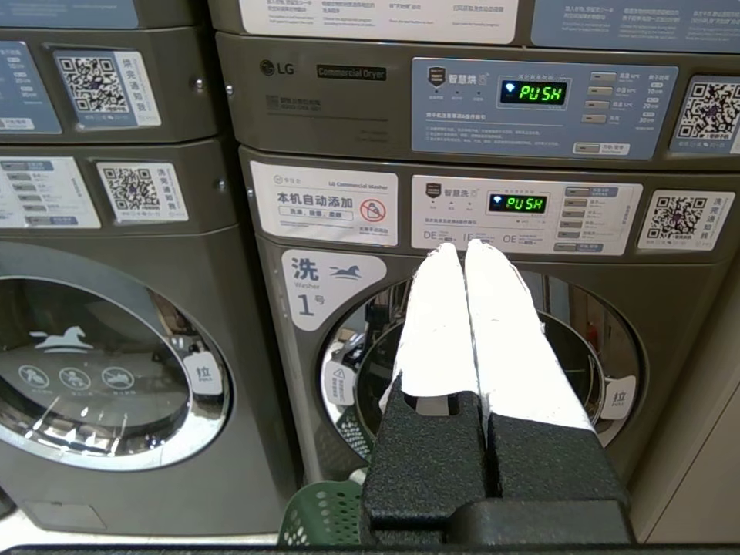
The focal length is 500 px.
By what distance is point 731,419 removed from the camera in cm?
79.8

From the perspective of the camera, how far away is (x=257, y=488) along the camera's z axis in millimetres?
1123

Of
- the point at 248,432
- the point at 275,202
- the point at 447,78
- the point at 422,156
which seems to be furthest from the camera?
the point at 248,432

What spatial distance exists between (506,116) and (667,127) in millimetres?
183

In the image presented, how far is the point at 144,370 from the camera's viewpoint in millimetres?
923

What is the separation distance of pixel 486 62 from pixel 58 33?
1.534 feet

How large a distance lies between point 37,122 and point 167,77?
0.175 metres

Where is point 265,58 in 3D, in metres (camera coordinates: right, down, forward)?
(-0.112, -0.238, 0.558)

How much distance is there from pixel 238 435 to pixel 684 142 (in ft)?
2.964

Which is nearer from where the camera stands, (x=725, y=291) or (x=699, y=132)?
(x=699, y=132)

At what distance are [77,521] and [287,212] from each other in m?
1.033

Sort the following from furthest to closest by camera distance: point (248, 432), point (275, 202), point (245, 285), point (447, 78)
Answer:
point (248, 432), point (245, 285), point (275, 202), point (447, 78)

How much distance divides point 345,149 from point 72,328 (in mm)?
584

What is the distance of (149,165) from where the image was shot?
2.227 ft

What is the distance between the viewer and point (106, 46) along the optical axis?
1.943 ft

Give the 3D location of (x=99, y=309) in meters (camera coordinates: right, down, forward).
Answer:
(-0.428, 0.051, 0.844)

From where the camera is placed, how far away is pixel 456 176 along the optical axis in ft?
1.959

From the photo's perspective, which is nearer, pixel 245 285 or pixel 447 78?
pixel 447 78

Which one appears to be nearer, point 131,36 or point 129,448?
point 131,36

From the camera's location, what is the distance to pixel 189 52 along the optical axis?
610mm

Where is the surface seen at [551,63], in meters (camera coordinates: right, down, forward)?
(0.189, -0.223, 0.505)

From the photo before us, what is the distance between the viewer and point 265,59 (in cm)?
55.9

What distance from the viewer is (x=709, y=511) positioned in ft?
3.105
